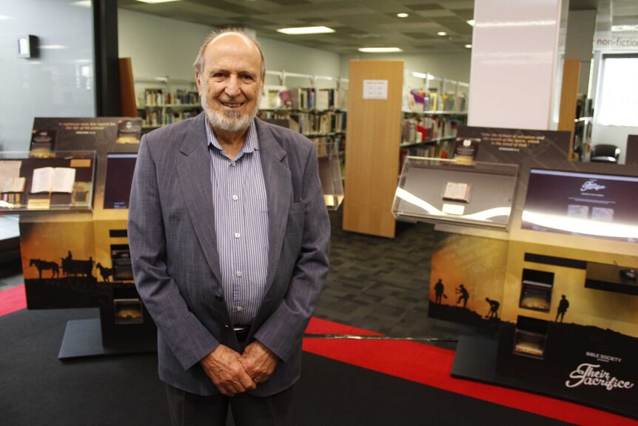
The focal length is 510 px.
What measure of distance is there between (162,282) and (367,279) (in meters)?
3.38

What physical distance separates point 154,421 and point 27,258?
124 cm

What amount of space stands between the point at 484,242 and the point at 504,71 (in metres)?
1.28

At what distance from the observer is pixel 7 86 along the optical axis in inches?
210

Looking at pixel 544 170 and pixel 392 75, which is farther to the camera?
pixel 392 75

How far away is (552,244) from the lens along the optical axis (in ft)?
8.18

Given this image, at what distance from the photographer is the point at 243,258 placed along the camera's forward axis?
1416 mm

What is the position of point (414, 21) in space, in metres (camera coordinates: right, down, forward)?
(1.73, -3.46, 9.11)

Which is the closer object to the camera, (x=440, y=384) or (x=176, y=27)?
(x=440, y=384)

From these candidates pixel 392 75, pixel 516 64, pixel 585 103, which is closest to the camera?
pixel 516 64

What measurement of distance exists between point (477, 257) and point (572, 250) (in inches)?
19.1

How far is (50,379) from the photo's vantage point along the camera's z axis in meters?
2.73

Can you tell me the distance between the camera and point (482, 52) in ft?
11.0

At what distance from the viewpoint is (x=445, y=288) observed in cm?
287

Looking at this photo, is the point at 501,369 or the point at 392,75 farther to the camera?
the point at 392,75

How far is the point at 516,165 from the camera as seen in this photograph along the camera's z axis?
107 inches

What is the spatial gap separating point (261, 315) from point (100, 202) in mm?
1804

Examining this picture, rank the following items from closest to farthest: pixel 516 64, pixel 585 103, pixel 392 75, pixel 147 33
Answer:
pixel 516 64, pixel 392 75, pixel 585 103, pixel 147 33

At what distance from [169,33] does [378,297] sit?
727 centimetres

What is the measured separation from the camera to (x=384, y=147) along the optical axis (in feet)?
19.3

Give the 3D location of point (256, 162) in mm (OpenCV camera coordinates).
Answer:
(-185, -149, 1491)

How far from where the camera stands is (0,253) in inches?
182

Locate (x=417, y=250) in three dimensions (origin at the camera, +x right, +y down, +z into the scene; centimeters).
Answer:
(109, 42, 562)
